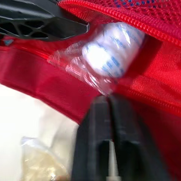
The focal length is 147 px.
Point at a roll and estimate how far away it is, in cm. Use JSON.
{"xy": [111, 46], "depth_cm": 9.2}
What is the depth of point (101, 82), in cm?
9.8
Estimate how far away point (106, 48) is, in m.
0.092
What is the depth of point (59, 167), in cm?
10.2
